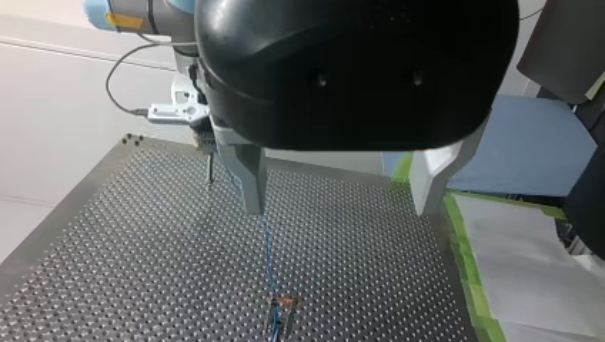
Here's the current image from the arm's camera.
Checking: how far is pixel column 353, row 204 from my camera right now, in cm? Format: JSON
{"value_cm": 100.3}

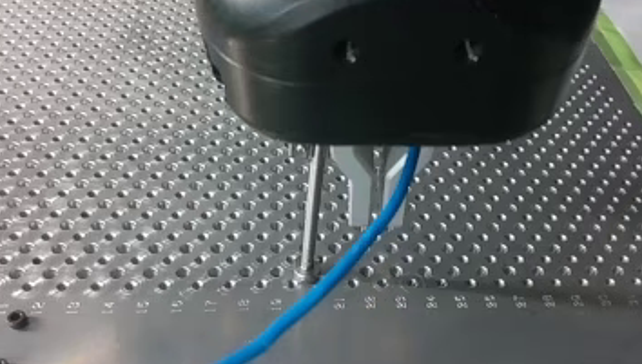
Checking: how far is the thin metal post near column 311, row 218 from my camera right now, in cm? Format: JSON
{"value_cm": 32.3}

